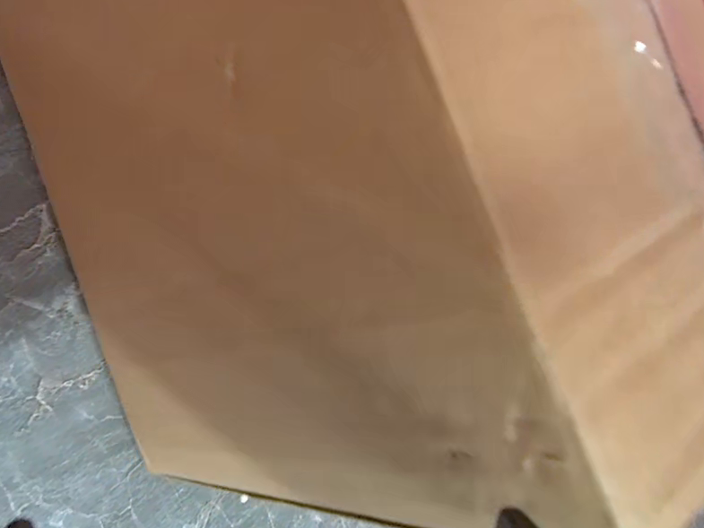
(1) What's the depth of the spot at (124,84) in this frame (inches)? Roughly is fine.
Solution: 6 in
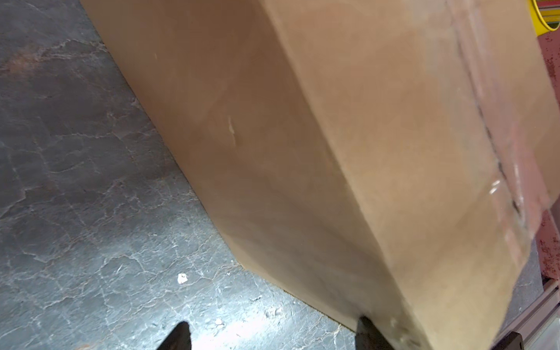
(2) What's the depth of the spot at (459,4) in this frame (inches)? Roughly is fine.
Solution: 3 in
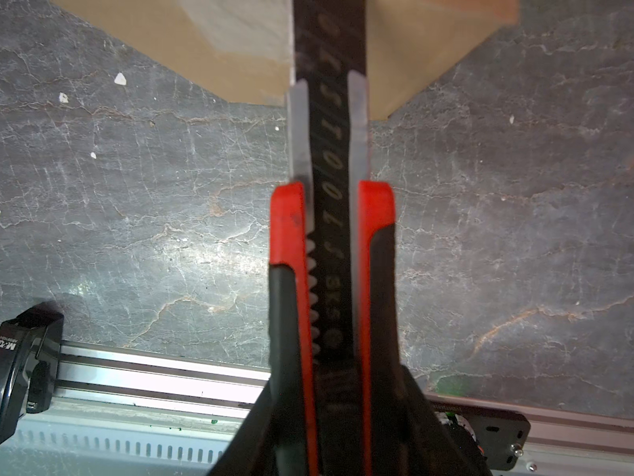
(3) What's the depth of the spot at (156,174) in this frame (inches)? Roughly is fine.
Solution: 9 in
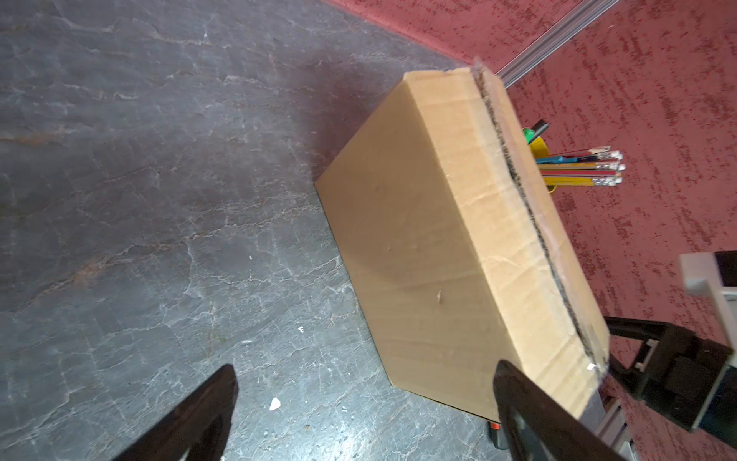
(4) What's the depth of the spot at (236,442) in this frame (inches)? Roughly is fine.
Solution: 8 in
